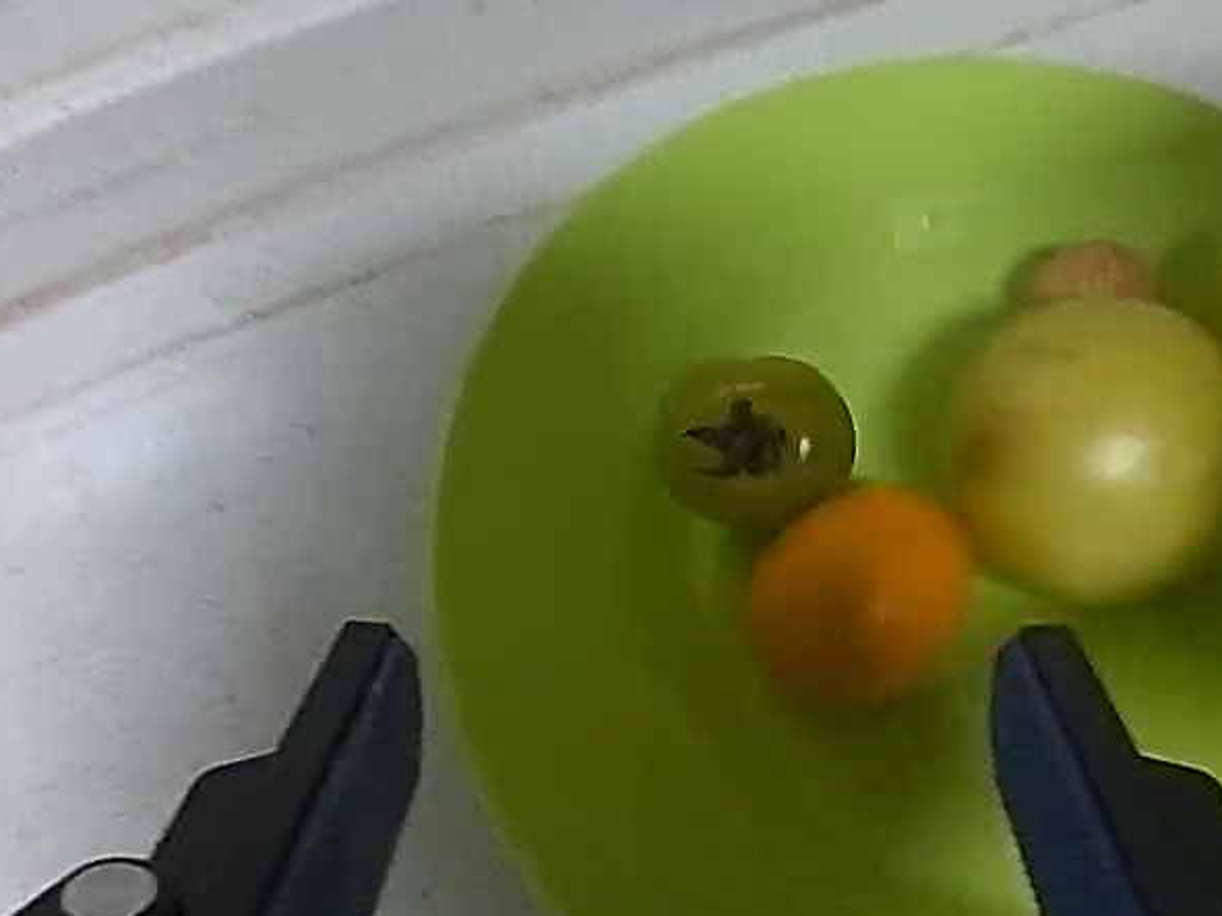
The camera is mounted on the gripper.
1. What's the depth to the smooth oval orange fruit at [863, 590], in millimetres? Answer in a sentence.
The estimated depth of the smooth oval orange fruit at [863, 590] from the camera is 182 millimetres.
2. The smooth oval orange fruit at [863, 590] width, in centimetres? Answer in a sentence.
Measured across, the smooth oval orange fruit at [863, 590] comes to 4 centimetres.
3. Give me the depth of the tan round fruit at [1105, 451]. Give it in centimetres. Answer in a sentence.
Looking through the camera, the tan round fruit at [1105, 451] is about 18 centimetres away.
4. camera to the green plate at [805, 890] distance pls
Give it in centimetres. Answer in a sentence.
Looking through the camera, the green plate at [805, 890] is about 17 centimetres away.
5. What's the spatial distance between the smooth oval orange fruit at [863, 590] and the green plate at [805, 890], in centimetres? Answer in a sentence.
The straight-line distance between the smooth oval orange fruit at [863, 590] and the green plate at [805, 890] is 5 centimetres.
